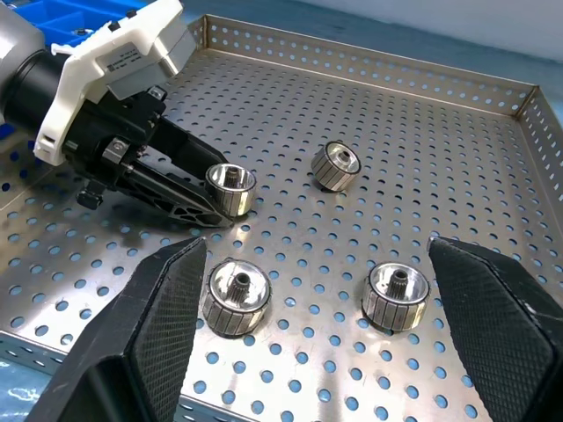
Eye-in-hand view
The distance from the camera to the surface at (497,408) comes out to 2.7 inches.
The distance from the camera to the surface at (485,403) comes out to 2.9 inches.
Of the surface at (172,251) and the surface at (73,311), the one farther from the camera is the surface at (73,311).
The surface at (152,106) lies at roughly 8.3 inches from the camera.
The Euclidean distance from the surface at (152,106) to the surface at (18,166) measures 4.3 inches.
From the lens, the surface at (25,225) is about 8.8 inches away.
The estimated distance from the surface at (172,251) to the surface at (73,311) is 5.6 inches.
